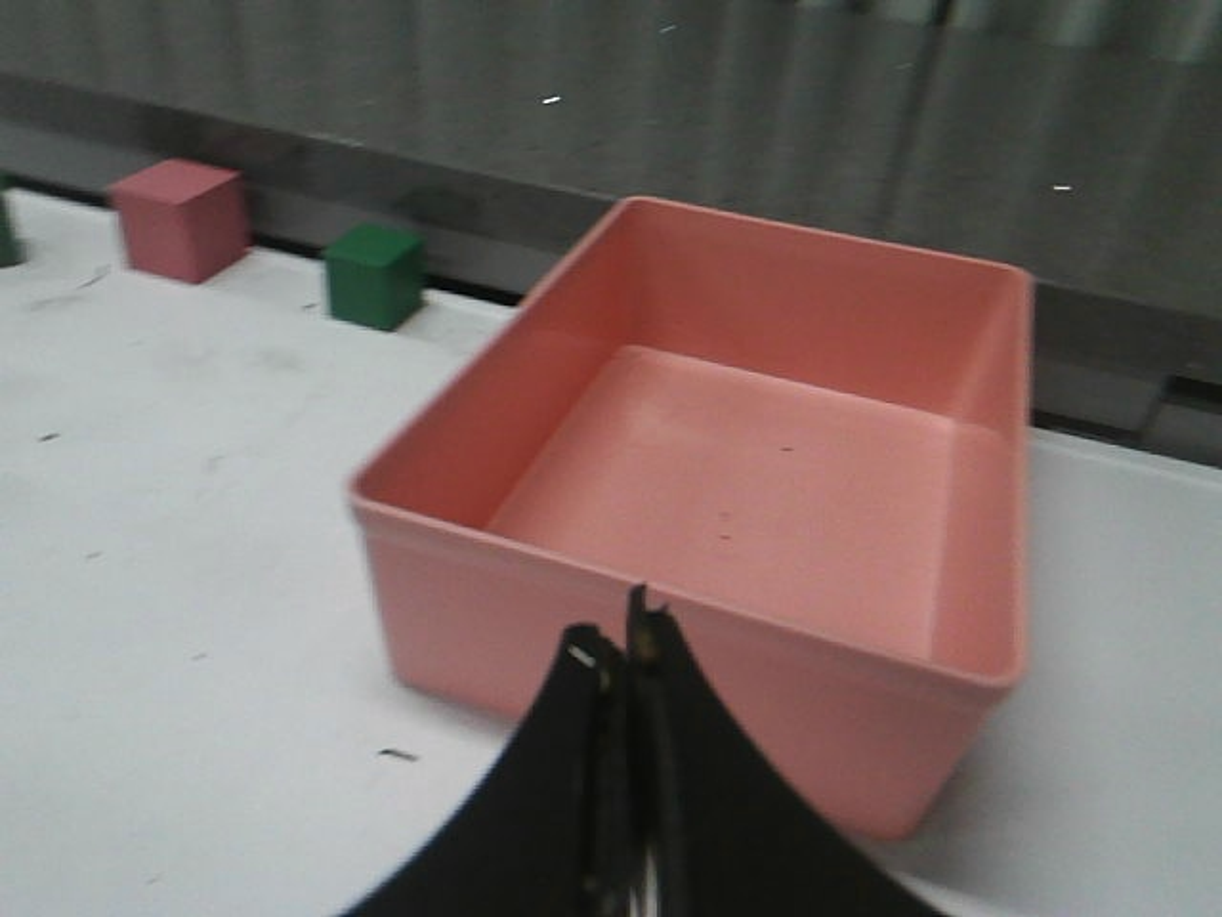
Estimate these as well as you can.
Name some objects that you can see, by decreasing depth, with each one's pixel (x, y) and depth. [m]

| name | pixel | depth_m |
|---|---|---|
| red cube | [182, 220] | 0.629 |
| green cube | [373, 272] | 0.599 |
| pink plastic bin | [808, 446] | 0.544 |

